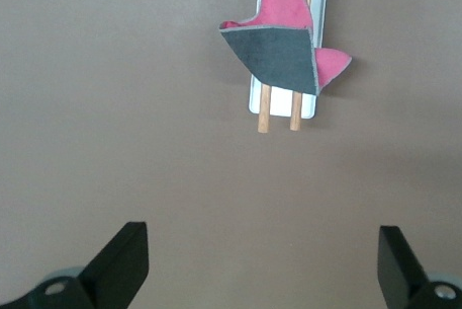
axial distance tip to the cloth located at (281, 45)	34.1cm
